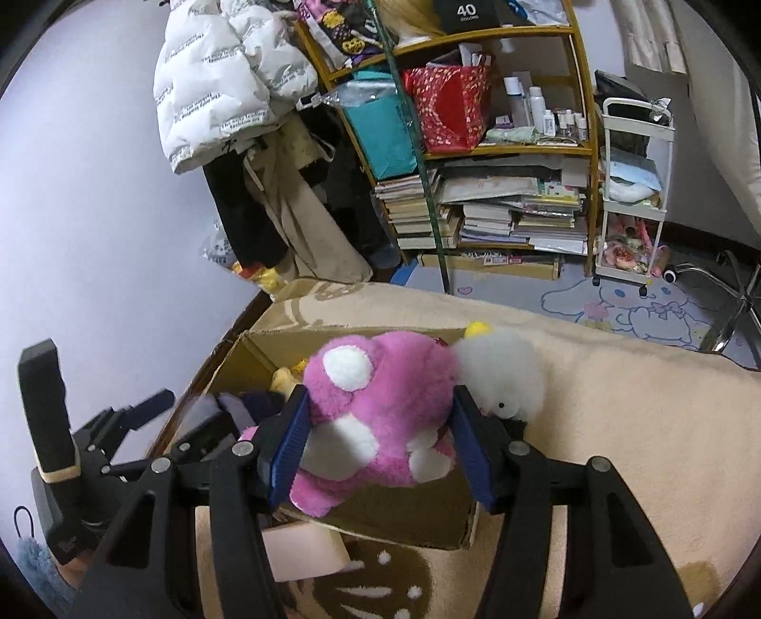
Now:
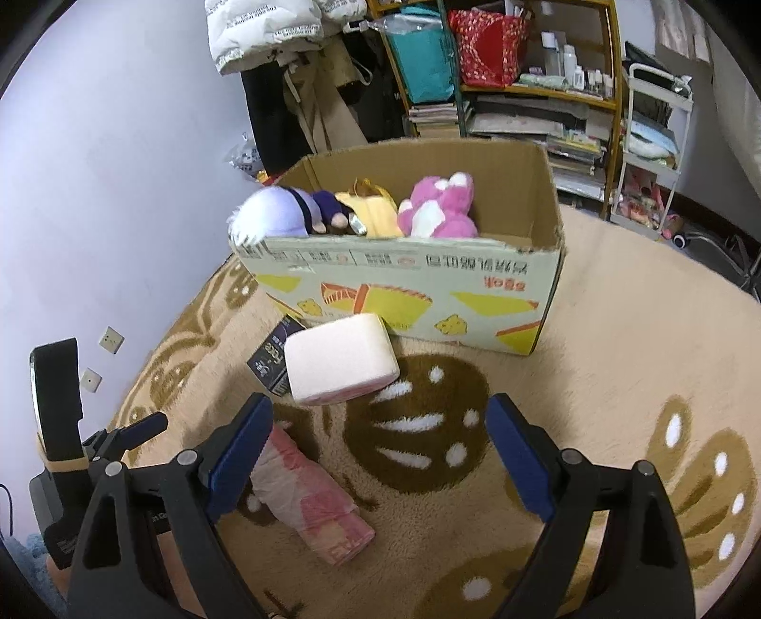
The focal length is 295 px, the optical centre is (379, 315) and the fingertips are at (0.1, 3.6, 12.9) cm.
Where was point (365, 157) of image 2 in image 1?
[296, 340]
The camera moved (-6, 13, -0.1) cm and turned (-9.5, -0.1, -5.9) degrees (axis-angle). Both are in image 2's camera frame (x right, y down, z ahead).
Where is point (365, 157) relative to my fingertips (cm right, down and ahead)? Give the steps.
In image 1: (296, 340)
Lens distortion: too large to triangulate
Depth by eye ≈ 26.4 cm
Right of the camera ≈ -1.4 cm
Down from the camera ≈ -15.8 cm
Offset = (right, down, depth) - fingertips = (-1.4, -15.8, 26.4) - (0.1, 3.6, 12.9) = (-1.5, -19.4, 13.5) cm
Between the fingers? no
